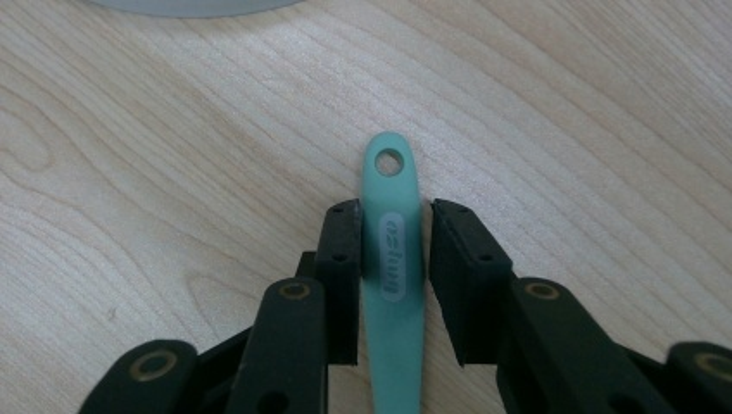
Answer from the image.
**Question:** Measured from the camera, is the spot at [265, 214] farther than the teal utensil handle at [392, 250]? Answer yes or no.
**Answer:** yes

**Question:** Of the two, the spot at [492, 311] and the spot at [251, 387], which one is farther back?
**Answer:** the spot at [492, 311]

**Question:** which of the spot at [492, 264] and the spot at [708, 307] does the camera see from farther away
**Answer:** the spot at [708, 307]

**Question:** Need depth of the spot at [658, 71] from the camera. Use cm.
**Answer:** 11.0 cm

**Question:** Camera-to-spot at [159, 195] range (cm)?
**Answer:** 11.2 cm

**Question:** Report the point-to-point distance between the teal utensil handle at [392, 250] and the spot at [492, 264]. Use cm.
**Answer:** 2.6 cm

